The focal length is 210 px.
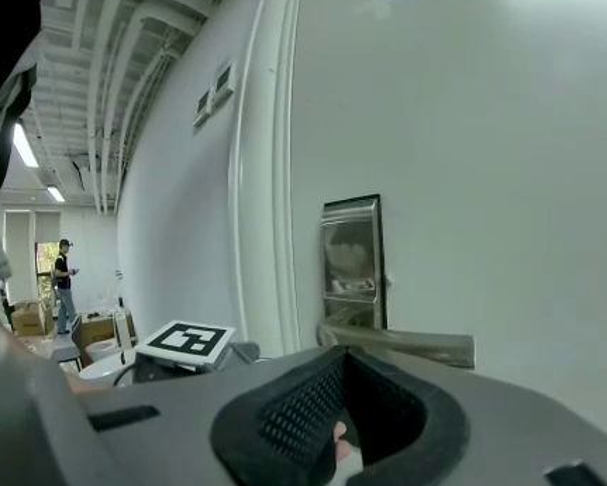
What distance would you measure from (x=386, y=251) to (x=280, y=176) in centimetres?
18.2

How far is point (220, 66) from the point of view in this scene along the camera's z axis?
48.9cm

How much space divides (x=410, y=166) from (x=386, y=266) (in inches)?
3.98

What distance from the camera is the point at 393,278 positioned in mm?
193

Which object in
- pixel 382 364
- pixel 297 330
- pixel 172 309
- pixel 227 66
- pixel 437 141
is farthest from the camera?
pixel 172 309

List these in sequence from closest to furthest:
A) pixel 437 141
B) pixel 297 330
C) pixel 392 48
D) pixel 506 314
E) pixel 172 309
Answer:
pixel 506 314 < pixel 437 141 < pixel 392 48 < pixel 297 330 < pixel 172 309

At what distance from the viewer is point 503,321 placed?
0.403ft

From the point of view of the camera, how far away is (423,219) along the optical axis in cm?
17.2

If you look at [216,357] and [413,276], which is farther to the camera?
[413,276]

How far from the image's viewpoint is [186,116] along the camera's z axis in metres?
0.650

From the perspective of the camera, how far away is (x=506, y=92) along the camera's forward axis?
0.359 ft

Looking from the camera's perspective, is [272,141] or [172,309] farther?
[172,309]

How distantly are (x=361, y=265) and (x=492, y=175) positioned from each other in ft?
0.485

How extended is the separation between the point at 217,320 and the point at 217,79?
0.593 metres

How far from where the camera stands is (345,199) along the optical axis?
22.9 centimetres

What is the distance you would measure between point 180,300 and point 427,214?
0.728 metres

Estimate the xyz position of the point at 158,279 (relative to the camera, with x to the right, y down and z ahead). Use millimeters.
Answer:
(-652, 160, 896)

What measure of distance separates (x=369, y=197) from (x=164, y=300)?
3.151ft

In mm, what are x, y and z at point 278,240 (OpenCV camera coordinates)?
(-35, -4, 299)

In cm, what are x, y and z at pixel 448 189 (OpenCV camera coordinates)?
(12.5, -4.8, 15.5)

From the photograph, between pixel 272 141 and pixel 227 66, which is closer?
pixel 272 141

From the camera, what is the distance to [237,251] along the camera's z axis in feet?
1.098

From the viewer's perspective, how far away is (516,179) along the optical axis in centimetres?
11.4
